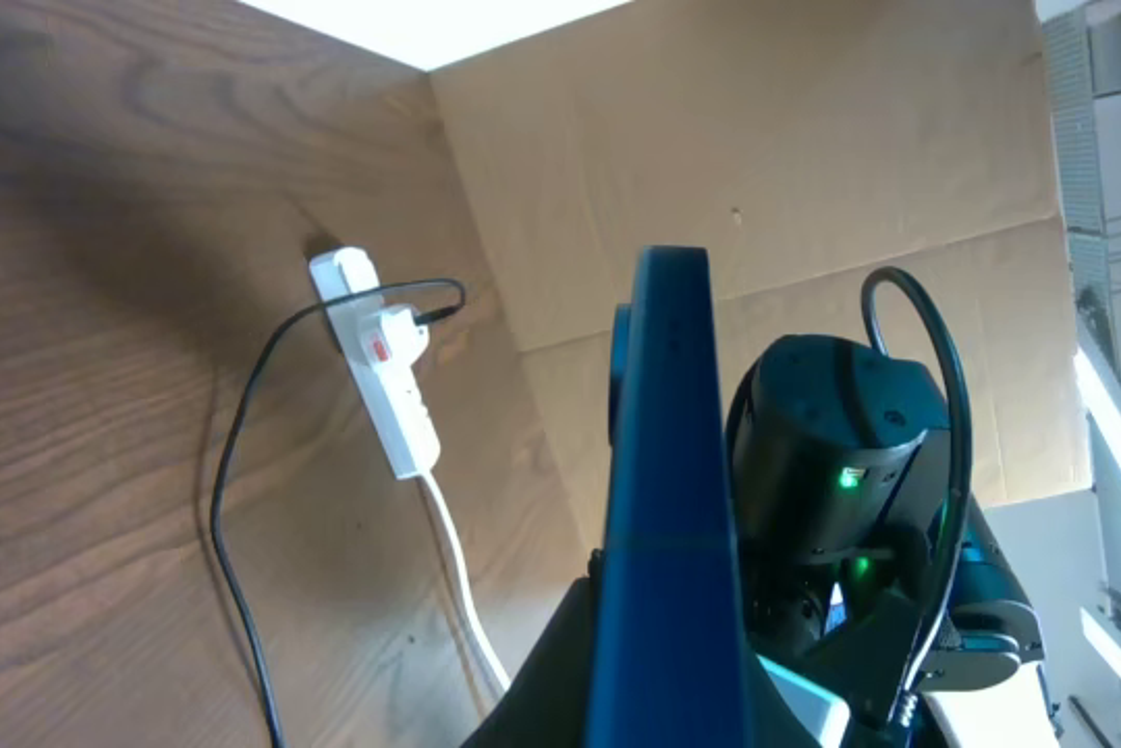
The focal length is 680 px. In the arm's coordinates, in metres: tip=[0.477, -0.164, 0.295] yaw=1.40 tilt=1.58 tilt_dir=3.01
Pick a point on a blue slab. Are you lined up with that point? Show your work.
Blue slab: at (675, 478)
Spot straight below the gripper: left of the picture
Error right in the picture ≈ -0.021 m, ignoring height (the point only appears right of the landing spot because of the viewpoint)
Error up in the picture ≈ -0.002 m
Picture right, in the arm's axes = (cos(yaw), sin(yaw)) = (cos(1.40), sin(1.40)) = (0.170, 0.985)
Picture up, in the arm's axes = (-sin(yaw), cos(yaw)) = (-0.985, 0.170)
Move = error right × picture right + error up × picture up = -0.021 × (0.170, 0.985) + (-0.002) × (-0.985, 0.170) = (-0.002, -0.021) m
Goal = tip + move = (0.477, -0.164) + (-0.002, -0.021) = (0.475, -0.185) m
Distance to move = √((-0.002)² + (-0.021)²) = 0.021 m
Lined up (within 0.02 m)? 0.021 ≥ 0.02, so no
